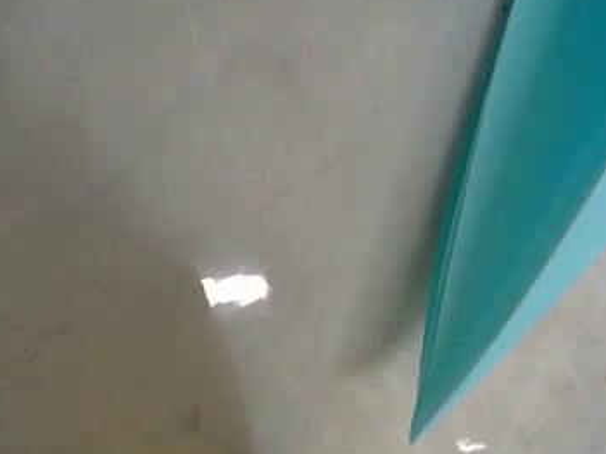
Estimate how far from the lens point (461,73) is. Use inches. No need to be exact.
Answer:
3
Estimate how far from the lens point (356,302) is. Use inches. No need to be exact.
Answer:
4
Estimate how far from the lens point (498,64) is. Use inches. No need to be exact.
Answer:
3
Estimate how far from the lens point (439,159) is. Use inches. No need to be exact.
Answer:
4
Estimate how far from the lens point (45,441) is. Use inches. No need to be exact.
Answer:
3
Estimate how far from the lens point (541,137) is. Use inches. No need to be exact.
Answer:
3
